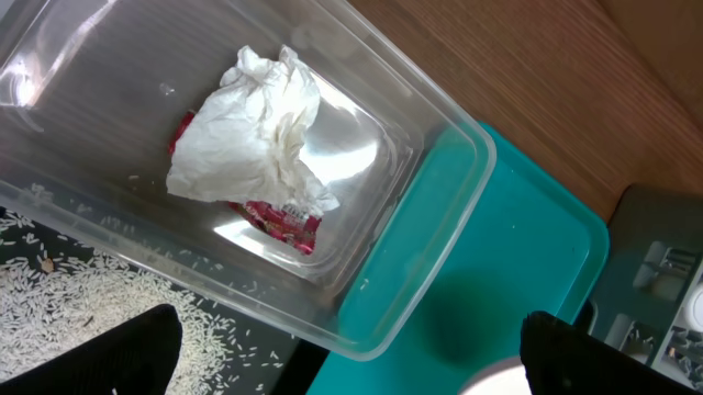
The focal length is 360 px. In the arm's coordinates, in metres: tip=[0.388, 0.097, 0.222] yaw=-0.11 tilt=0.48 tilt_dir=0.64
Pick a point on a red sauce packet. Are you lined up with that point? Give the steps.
Red sauce packet: pixel (287, 224)
Spot straight below the gripper: (264, 211)
Gap right in the image ≈ 0.016 m
Gap up in the image ≈ -0.012 m
Image right, in the arm's axes = (cos(yaw), sin(yaw)) = (cos(-0.11), sin(-0.11)) = (0.994, -0.110)
Image up, in the arm's axes = (-sin(yaw), cos(yaw)) = (0.110, 0.994)
Move = gap right × image right + gap up × image up = 0.016 × (0.994, -0.110) + (-0.012) × (0.110, 0.994) = (0.015, -0.014) m
Target = tip + move = (0.388, 0.097) + (0.015, -0.014) = (0.403, 0.083) m
Length of the move = √(0.015² + (-0.014)²) = 0.021 m
Lined up (within 0.02 m)? 0.021 ≥ 0.02, so no
